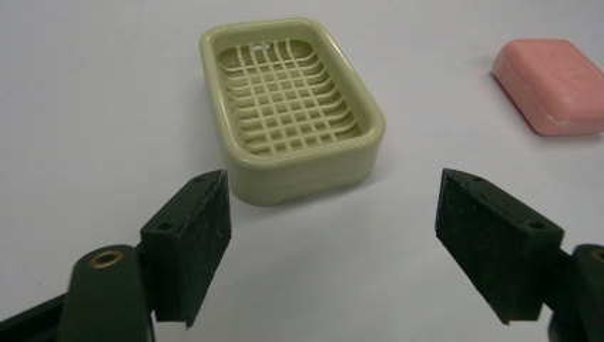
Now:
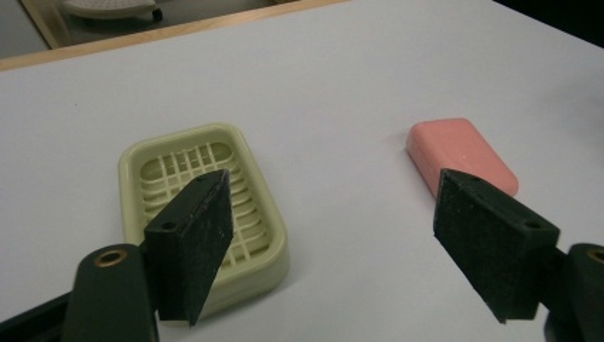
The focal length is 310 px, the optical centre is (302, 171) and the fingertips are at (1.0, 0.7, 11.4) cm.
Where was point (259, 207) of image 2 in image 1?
[349, 98]
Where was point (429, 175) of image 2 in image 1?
[524, 94]
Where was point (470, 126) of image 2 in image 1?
[573, 47]
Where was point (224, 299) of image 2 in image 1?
[305, 184]
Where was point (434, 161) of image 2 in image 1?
[532, 76]
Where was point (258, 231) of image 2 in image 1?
[347, 124]
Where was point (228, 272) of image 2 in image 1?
[314, 149]
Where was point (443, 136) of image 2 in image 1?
[544, 53]
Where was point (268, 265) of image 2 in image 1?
[359, 150]
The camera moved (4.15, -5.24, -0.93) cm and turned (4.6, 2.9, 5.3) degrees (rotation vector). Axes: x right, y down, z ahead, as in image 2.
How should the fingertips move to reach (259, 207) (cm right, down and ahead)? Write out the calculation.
In image 1: (349, 98)
Lens distortion: small
With the camera's turn undone = (349, 98) rotated by (-4.6, -2.9, -5.3) degrees = (327, 121)
Parallax in y = 121 − 207 = -86 px
Pixels from centre = 121 − 171 = -50 px
Depth = (focal length × move down − pixels from centre × move ahead) / parallax = (310 × (-5.24) − (-50) × (-0.93)) / (-86) = (-1624.4 − 46.5) / (-86) = -1670.9 / (-86) = 19.4 cm
Right of the camera = (x − centre x) × depth / focal length = (259 − 302) × 19.4 / 310 = -2.7 cm
Down from the camera = (y − centre y) × depth / focal length = (207 − 171) × 19.4 / 310 = 2.3 cm
Offset = (right, down, depth) − fingertips = (-2.7, 2.3, 19.4) − (1.0, 0.7, 11.4) = (-3.7, 1.6, 8.0) cm
Between the fingers? no
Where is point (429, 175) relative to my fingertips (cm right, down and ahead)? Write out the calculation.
In image 1: (524, 94)
Lens distortion: small
With the camera's turn undone = (524, 94) rotated by (-4.6, -2.9, -5.3) degrees = (491, 104)
Parallax in y = 104 − 175 = -71 px
Pixels from centre = 104 − 171 = -67 px
Depth = (focal length × move down − pixels from centre × move ahead) / parallax = (310 × (-5.24) − (-67) × (-0.93)) / (-71) = (-1624.4 − 62.31) / (-71) = -1686.71 / (-71) = 23.8 cm
Right of the camera = (x − centre x) × depth / focal length = (429 − 302) × 23.8 / 310 = 9.8 cm
Down from the camera = (y − centre y) × depth / focal length = (175 − 171) × 23.8 / 310 = 0.3 cm
Offset = (right, down, depth) − fingertips = (9.8, 0.3, 23.8) − (1.0, 0.7, 11.4) = (8.8, -0.4, 12.4) cm
Between the fingers? no
